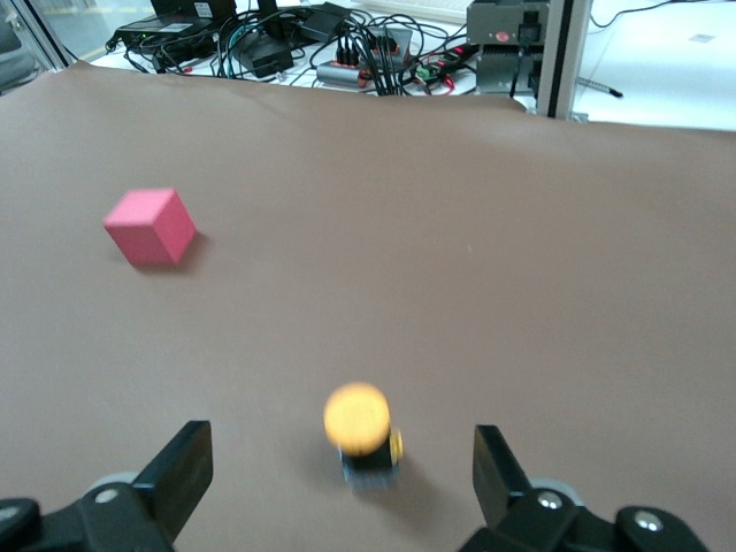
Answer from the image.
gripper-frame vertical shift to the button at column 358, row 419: down 2 centimeters
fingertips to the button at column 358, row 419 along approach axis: 8 centimeters
